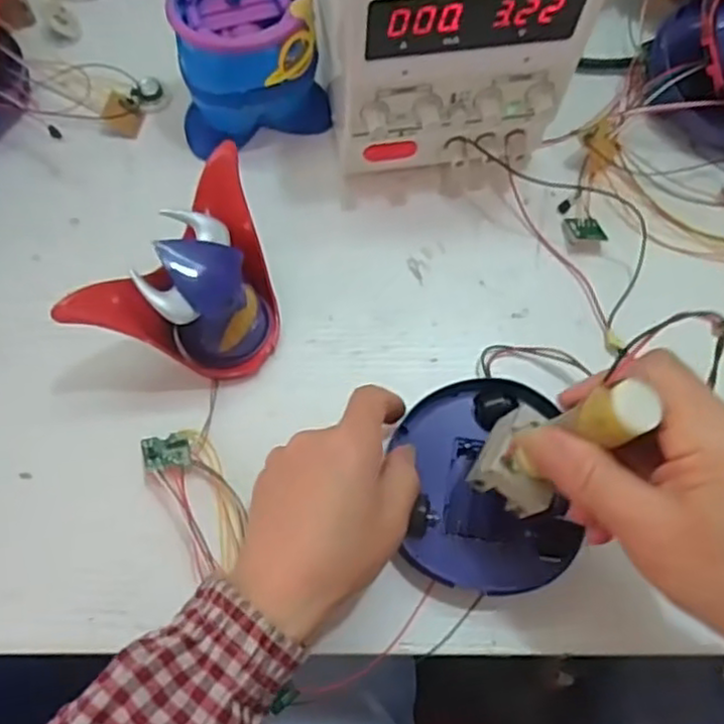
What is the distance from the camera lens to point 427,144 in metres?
0.446

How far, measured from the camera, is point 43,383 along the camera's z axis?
40.0 cm

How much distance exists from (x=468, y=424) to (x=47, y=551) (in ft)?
0.773

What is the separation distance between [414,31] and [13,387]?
28.8cm

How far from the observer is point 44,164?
452mm

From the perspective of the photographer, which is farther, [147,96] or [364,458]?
[147,96]

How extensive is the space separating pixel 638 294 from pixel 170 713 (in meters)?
0.352

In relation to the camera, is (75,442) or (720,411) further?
(75,442)

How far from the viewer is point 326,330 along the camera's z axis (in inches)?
16.62

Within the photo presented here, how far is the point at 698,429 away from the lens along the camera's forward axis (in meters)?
0.270

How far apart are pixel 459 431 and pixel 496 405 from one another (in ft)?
0.084

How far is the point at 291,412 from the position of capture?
40.1 centimetres

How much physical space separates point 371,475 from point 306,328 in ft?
0.423

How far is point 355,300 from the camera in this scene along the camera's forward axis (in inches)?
16.99

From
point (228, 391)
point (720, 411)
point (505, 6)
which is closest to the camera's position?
point (720, 411)

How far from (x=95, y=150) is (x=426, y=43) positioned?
0.222 m

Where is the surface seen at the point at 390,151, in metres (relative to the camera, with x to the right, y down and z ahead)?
(0.017, -0.127, 0.444)

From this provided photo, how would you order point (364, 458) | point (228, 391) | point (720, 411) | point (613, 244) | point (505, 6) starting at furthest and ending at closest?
point (613, 244) → point (228, 391) → point (505, 6) → point (364, 458) → point (720, 411)

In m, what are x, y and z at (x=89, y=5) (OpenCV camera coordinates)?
(-0.188, -0.244, 0.504)

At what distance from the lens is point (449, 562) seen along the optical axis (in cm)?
36.2

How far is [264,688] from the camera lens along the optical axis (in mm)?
283

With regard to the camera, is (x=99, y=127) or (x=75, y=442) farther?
(x=99, y=127)

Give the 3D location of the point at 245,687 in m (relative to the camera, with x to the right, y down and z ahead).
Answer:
(-0.047, 0.132, 0.276)
